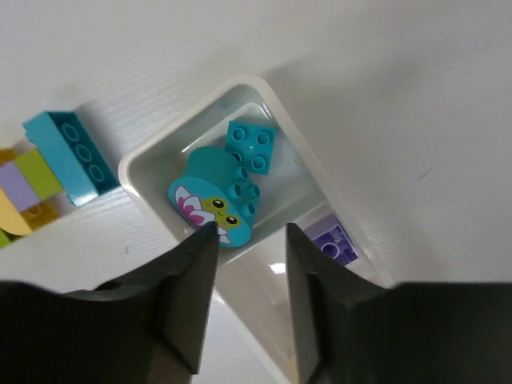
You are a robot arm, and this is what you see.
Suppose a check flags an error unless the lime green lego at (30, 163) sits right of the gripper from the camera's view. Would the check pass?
No

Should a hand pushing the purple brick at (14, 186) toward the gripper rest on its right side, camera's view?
No

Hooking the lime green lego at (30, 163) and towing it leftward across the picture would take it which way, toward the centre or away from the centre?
Away from the centre

